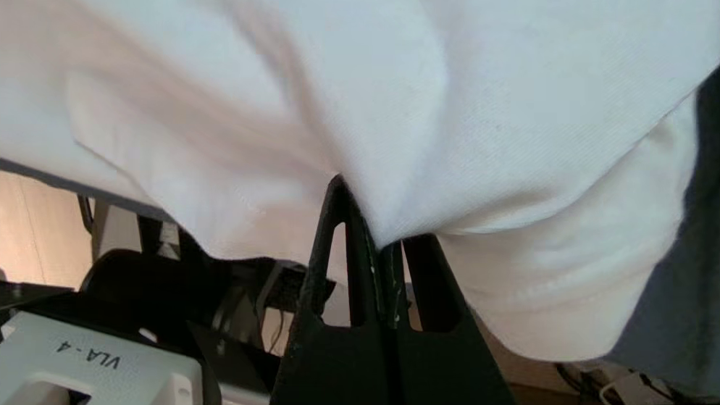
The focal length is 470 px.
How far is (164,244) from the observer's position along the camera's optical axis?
778 mm

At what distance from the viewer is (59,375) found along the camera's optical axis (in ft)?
1.315

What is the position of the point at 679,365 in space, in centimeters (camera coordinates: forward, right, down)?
(30.4, 19.6, 10.0)

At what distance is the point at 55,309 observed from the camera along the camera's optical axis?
451 mm

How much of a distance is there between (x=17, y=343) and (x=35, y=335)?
16mm

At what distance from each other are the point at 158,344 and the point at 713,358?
0.424m

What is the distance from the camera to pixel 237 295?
1.777 feet

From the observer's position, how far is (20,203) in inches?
43.98

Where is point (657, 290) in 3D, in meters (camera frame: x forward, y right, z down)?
(0.268, 0.161, 0.048)

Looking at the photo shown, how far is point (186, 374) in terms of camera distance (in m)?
0.419

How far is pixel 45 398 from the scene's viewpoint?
0.402m

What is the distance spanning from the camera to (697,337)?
28.1 centimetres

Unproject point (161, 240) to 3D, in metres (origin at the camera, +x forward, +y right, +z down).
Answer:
(0.783, -0.342, 0.065)

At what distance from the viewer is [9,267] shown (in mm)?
1287
